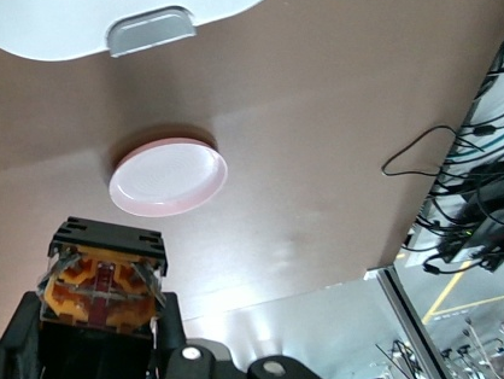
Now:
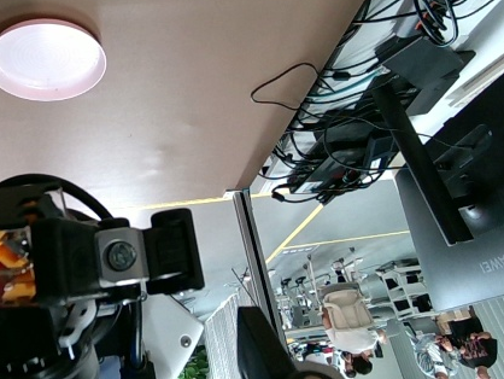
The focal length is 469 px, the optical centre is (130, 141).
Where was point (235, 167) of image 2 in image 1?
[374, 244]
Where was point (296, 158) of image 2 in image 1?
[444, 225]
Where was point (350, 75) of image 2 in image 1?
[494, 128]
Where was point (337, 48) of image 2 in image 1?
[473, 103]
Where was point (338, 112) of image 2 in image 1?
[487, 169]
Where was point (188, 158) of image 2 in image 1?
[321, 244]
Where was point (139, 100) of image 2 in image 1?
[262, 196]
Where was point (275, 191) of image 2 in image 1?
[427, 263]
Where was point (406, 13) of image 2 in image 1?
out of view
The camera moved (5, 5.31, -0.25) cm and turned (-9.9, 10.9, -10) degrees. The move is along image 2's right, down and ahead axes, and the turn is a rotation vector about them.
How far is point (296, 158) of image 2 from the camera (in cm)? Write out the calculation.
Match in image 1: (444, 225)
Lens distortion: small
Without the rotation = (444, 225) rotated by (9.9, -10.9, 10) degrees = (313, 179)
Shift in y = 179 - 158 = 21 px
Pixels from centre = 179 - 141 = 38 px
Depth = (focal length × move down - pixels from centre × move ahead) / shift = (469 × 5.31 - 38 × (-0.25)) / 21 = (2490.39 - (-9.5)) / 21 = 2499.89 / 21 = 119.0 cm
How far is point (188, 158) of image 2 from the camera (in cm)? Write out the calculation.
Match in image 1: (321, 244)
Lens distortion: small
Without the rotation = (321, 244) rotated by (9.9, -10.9, 10) degrees = (208, 180)
Shift in y = 180 - 158 = 22 px
Pixels from centre = 180 - 141 = 39 px
Depth = (focal length × move down - pixels from centre × move ahead) / shift = (469 × 5.31 - 39 × (-0.25)) / 22 = (2490.39 - (-9.75)) / 22 = 2500.14 / 22 = 113.6 cm
